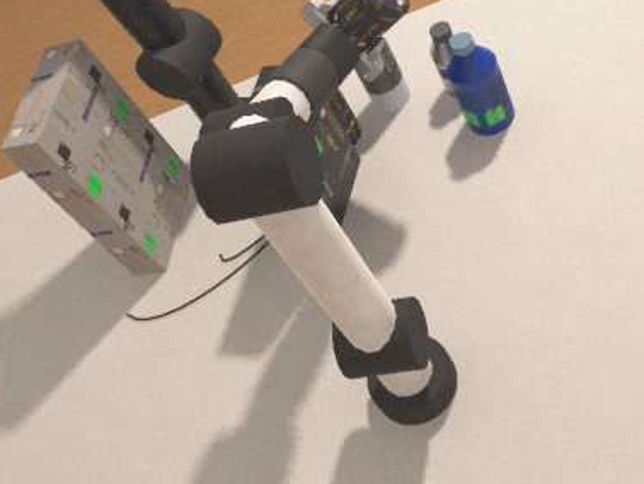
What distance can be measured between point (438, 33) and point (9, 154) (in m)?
0.575

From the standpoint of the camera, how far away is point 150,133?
1.307 m

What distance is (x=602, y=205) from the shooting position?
1069 mm

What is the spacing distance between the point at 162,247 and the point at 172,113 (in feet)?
1.013

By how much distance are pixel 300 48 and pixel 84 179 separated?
1.166ft

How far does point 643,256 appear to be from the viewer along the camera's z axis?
1.009 m

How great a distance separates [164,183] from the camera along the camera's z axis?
52.20 inches

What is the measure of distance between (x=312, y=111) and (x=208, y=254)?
1.301 ft

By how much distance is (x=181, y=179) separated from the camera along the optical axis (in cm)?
136.9

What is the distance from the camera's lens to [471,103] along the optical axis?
1.155m

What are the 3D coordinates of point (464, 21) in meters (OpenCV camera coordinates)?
(0.222, -0.344, 1.353)

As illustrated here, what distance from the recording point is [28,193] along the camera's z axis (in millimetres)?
1545

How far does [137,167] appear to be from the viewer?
1267 mm

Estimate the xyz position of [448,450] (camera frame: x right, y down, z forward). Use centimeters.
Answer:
(14.0, 22.8, 97.9)

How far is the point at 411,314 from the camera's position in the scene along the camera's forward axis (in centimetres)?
92.2

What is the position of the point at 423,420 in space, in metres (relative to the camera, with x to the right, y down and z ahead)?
(0.114, 0.199, 0.999)
